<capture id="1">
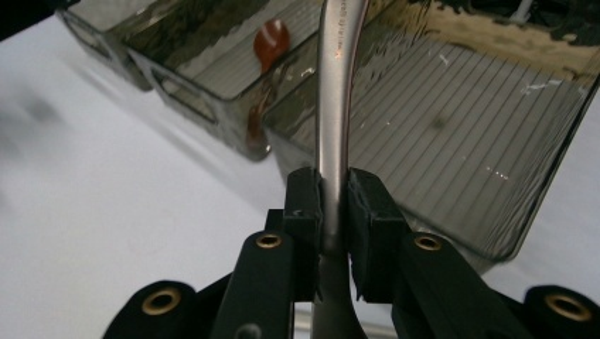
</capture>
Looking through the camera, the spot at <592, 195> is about 218 mm away.
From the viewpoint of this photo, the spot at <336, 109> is 92 mm away.
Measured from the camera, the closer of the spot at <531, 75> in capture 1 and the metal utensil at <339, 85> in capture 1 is the metal utensil at <339, 85> in capture 1.
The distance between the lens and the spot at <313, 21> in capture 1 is 385 mm.
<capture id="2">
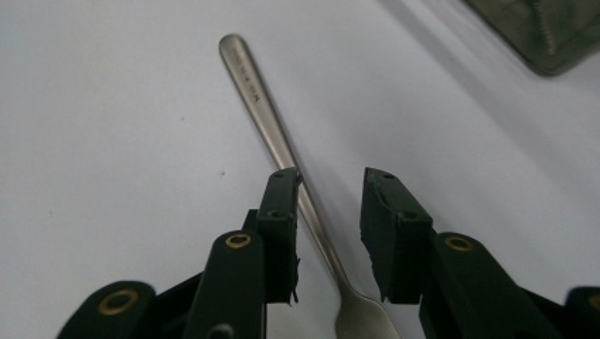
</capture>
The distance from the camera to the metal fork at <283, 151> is 138 mm.
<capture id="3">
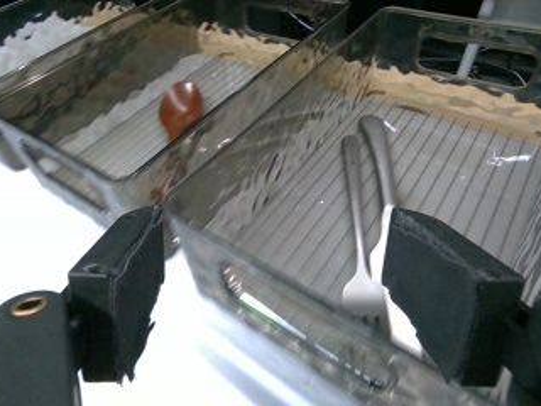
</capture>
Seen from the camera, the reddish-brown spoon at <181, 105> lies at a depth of 327 mm.
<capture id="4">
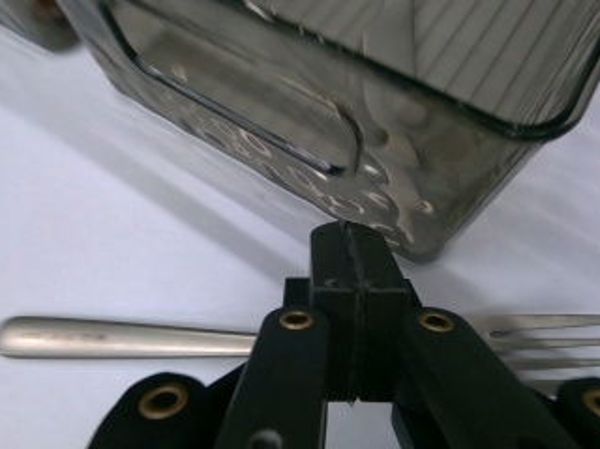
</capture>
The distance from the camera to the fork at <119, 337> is 131 mm.
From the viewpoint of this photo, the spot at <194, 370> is 126 mm away.
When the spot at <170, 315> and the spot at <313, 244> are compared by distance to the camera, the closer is the spot at <313, 244>.
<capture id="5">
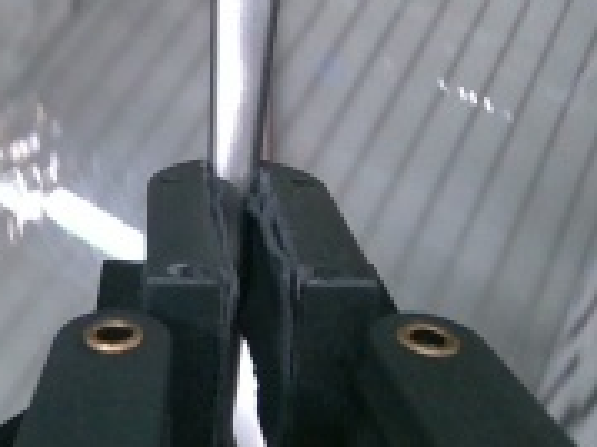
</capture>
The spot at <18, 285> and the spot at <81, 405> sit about 114 mm from each other.
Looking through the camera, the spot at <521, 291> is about 187 mm away.
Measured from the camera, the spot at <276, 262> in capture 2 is 74 mm away.
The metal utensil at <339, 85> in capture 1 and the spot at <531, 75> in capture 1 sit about 295 mm from each other.
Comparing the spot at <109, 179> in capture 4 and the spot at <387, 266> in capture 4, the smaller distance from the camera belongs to the spot at <387, 266> in capture 4.
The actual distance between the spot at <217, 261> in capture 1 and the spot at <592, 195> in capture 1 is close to 275 mm.
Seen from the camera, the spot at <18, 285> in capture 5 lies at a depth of 164 mm.
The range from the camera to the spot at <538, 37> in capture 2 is 130 mm.
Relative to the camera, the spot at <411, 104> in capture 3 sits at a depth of 337 mm.
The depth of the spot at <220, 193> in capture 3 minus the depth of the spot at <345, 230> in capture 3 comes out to -42 mm.
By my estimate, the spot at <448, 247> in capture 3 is 81 mm from the camera.
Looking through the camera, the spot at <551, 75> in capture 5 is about 214 mm away.
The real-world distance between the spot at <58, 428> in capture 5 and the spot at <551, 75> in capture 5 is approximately 189 mm.
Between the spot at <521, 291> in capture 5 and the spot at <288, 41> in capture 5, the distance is 88 mm.
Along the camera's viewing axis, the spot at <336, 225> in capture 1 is 94 mm out.
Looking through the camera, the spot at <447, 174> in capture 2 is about 136 mm away.
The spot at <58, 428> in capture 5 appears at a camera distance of 57 mm.
